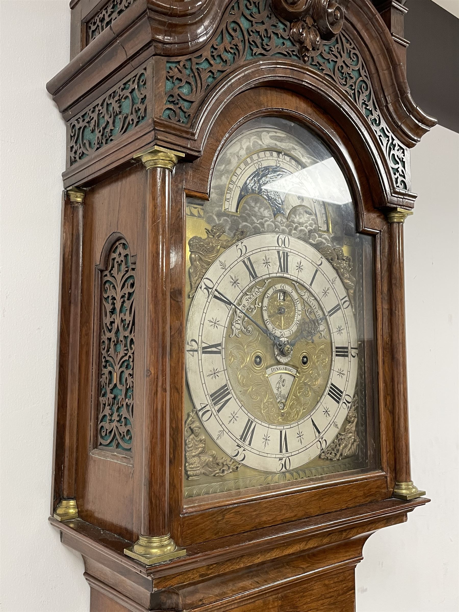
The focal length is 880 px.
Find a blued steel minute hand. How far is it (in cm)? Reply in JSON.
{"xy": [270, 335], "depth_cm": 104.7}
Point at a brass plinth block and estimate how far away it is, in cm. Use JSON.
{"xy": [155, 549], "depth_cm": 90.2}
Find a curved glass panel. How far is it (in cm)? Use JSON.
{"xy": [275, 319], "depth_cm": 105.3}
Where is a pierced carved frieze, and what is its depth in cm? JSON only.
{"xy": [117, 350], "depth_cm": 102.0}
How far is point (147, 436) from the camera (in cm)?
92.1
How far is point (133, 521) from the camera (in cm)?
95.0
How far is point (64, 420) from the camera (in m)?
1.090
